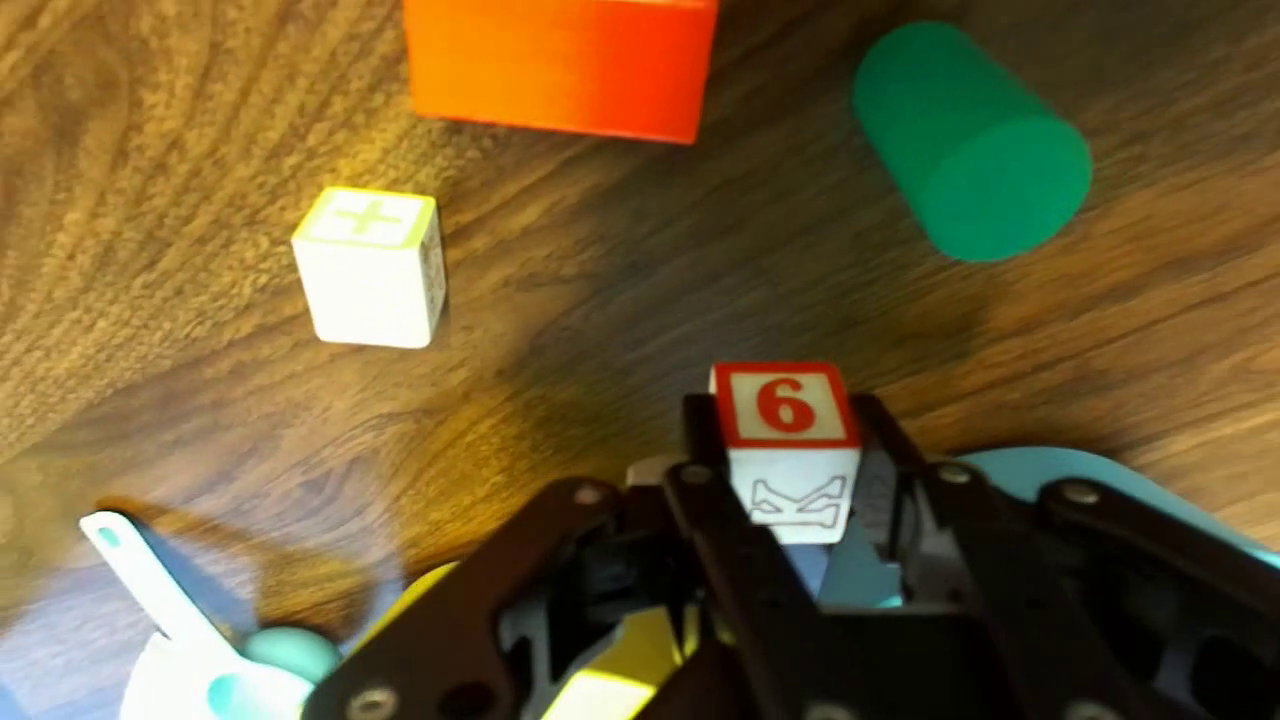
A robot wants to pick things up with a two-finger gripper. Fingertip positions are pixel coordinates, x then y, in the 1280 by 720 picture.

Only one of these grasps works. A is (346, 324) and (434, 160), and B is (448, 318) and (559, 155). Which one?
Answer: A

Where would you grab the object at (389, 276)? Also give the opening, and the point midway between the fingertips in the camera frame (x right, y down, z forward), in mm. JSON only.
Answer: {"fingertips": [[287, 241], [485, 261]], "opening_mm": 53, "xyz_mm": [-70, -30, 201]}

